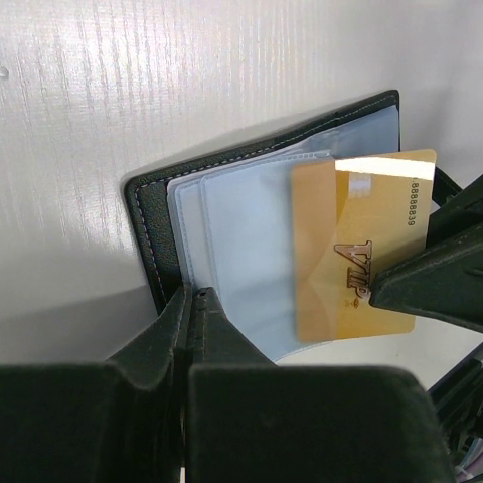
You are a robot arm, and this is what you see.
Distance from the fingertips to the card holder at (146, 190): 4.5 centimeters.
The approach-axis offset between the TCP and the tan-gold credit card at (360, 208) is 2.7 centimeters.
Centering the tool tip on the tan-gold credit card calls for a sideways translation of 6.2 centimeters right.
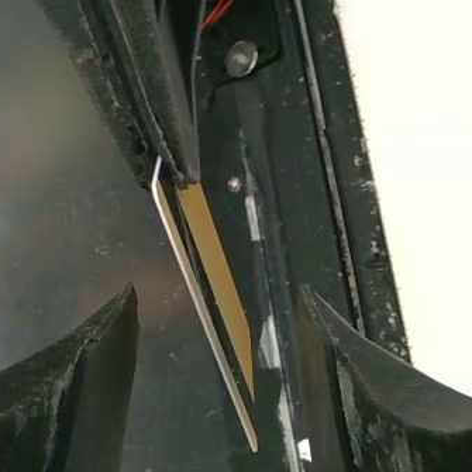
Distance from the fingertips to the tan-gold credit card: 2.5 centimeters.
